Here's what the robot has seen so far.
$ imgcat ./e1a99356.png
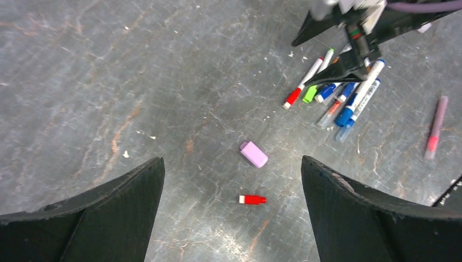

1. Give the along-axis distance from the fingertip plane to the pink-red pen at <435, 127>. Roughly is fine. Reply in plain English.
Only counting the approach direction, the pink-red pen at <435, 127> is forward of the fingertip plane by 180 mm.
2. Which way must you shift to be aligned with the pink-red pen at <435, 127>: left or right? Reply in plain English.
To line up with the pink-red pen at <435, 127>, the gripper must shift right.
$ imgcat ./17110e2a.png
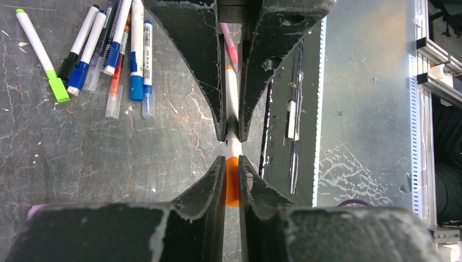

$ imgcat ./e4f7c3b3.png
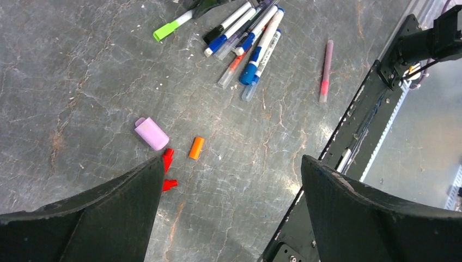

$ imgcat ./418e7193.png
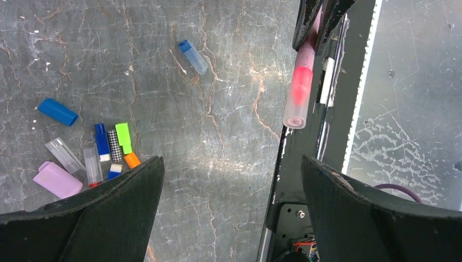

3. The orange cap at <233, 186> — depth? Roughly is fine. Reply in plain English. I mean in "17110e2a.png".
Measured from the camera, the orange cap at <233, 186> is 145 mm away.
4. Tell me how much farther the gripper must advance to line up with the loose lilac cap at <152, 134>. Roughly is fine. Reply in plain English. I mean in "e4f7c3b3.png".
The loose lilac cap at <152, 134> lies ahead of the gripper tips, along the gripper axis, by 102 mm.
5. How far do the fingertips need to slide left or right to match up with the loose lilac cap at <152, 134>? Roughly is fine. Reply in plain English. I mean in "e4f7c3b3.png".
Laterally, the loose lilac cap at <152, 134> lies away from the gripper tips by 98 mm to the left.
